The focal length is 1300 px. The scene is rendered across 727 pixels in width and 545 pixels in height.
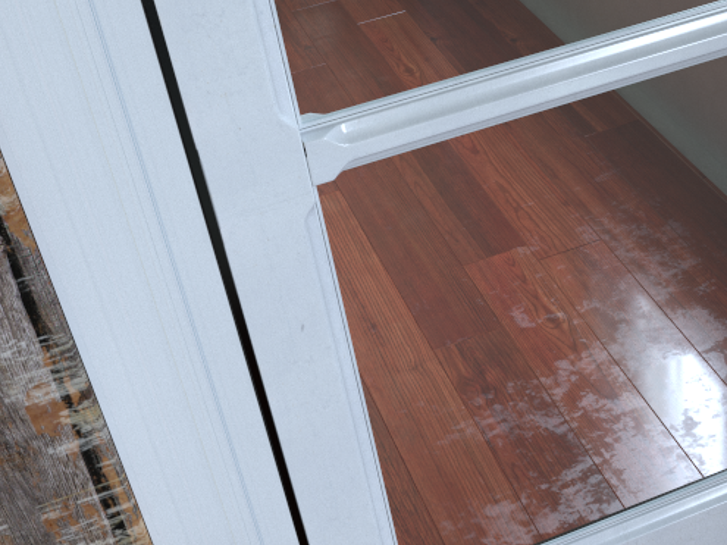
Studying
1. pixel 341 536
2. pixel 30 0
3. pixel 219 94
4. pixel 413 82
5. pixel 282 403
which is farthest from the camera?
pixel 341 536

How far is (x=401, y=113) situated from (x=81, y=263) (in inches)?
8.4

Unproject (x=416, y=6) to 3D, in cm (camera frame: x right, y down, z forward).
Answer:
(3, -16, 79)

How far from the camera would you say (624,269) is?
37.5 inches

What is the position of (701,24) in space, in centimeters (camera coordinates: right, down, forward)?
(23, -17, 85)

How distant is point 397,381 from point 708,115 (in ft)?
0.96

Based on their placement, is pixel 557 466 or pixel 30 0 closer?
pixel 30 0

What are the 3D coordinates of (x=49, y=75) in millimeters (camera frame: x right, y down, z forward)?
(-171, -109, 734)

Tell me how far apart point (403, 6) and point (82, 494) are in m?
0.38

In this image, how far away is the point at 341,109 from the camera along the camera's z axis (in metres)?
0.81

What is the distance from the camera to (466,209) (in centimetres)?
88

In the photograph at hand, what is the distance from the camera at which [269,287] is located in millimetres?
851

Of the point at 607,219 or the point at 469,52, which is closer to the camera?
the point at 469,52

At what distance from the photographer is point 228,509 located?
3.10 ft

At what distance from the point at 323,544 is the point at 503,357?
0.19 metres

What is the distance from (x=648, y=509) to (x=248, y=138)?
0.53 meters

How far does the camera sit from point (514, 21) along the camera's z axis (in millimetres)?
814

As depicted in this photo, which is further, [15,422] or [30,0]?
[15,422]

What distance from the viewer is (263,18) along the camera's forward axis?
760mm

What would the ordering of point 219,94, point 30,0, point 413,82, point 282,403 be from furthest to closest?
1. point 282,403
2. point 413,82
3. point 219,94
4. point 30,0

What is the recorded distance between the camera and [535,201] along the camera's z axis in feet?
2.94

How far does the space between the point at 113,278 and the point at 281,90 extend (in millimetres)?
155

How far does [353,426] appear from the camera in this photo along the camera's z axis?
94cm
